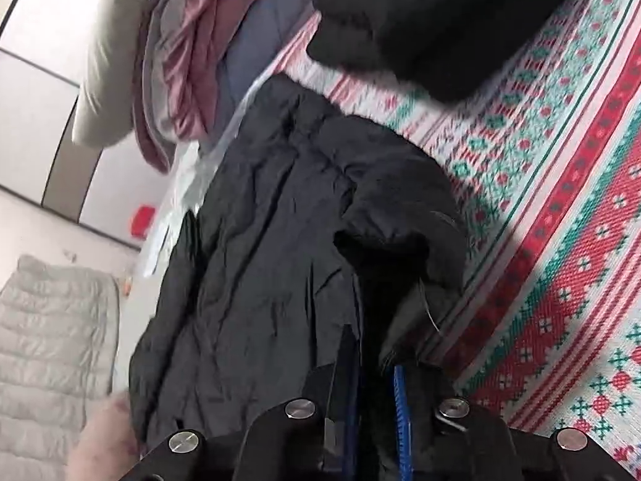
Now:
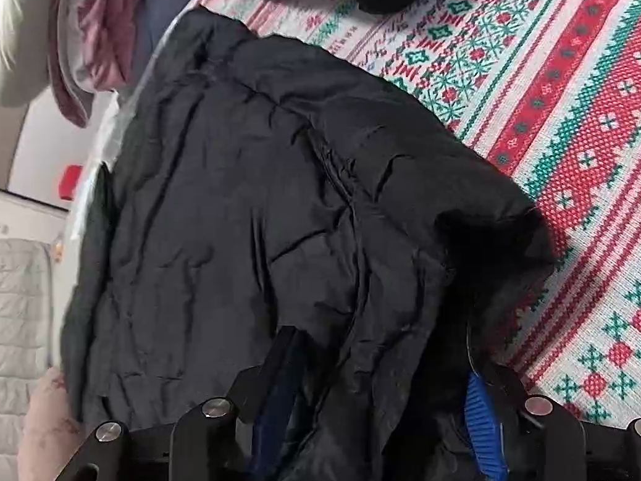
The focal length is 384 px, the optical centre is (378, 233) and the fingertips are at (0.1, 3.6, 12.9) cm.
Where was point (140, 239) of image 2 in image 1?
[231, 282]
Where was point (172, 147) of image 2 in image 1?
[266, 206]
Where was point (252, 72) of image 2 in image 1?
[331, 145]
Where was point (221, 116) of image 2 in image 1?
[303, 182]
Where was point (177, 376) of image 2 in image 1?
[257, 399]
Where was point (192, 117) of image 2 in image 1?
[284, 183]
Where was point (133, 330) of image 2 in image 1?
[217, 360]
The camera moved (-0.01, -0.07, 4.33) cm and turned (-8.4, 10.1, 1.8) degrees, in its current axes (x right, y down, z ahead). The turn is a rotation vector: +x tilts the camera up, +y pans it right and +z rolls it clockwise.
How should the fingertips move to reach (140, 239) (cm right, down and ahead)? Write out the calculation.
Same point in image 1: (231, 282)
Lens distortion: too large to triangulate
Estimated depth: about 27.6 cm
Right of the camera: about -19.9 cm
Down from the camera: about 0.5 cm
From the fingertips = (right, down, depth) - fingertips = (-19.9, 0.5, 27.6) - (0.1, 3.6, 12.9) = (-20.0, -3.1, 14.7) cm
Between the fingers? no
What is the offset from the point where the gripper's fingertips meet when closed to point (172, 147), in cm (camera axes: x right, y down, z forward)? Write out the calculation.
Same point in image 1: (266, 206)
Lens distortion: too large to triangulate
Estimated depth: about 25.5 cm
Right of the camera: about -15.6 cm
Down from the camera: about -6.5 cm
From the fingertips = (right, down, depth) - fingertips = (-15.6, -6.5, 25.5) - (0.1, 3.6, 12.9) = (-15.7, -10.1, 12.6) cm
Between the fingers? no
